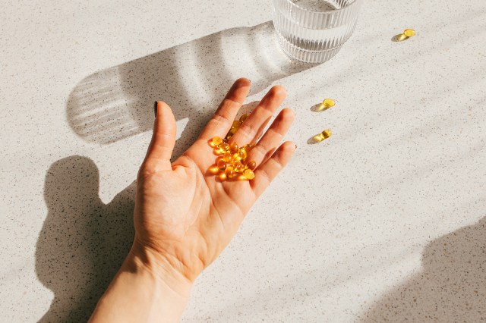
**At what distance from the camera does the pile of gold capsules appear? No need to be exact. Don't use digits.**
Fifty-two centimetres

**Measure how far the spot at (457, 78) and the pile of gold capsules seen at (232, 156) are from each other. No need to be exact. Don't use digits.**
Twenty-two centimetres

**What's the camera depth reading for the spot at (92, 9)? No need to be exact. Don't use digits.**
Sixty-two centimetres

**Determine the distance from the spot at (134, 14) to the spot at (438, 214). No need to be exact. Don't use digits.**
Thirty-three centimetres

